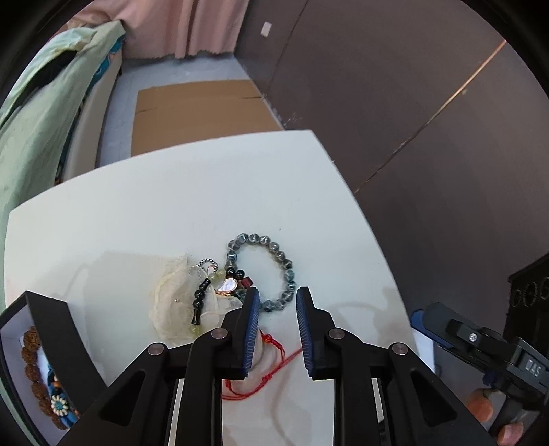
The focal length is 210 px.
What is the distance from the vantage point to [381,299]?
0.197m

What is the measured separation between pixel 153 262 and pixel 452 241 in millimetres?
586

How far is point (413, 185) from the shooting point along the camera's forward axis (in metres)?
0.458

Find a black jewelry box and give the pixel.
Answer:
(51, 316)

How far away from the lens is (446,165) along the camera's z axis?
0.355 metres

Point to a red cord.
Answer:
(270, 339)

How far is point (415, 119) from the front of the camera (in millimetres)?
383

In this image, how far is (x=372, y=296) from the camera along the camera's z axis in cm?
19.6

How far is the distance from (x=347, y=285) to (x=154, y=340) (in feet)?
0.584

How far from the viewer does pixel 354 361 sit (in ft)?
0.197

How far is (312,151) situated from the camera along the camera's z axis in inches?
9.71

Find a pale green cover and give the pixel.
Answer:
(41, 113)

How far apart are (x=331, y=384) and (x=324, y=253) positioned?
0.412 feet

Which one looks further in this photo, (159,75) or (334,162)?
(159,75)

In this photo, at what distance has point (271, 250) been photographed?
0.182 meters

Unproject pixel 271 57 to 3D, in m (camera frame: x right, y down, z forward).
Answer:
(-0.023, -0.924, 0.785)

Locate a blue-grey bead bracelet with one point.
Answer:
(254, 237)

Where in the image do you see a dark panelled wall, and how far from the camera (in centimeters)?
[412,103], 37.1 centimeters

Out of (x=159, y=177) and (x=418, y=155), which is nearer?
(x=159, y=177)

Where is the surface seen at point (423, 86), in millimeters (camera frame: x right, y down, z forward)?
(360, -371, 320)

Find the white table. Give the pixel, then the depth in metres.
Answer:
(172, 206), 0.172 metres

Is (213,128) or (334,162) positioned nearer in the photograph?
(334,162)

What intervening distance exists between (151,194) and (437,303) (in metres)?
0.240
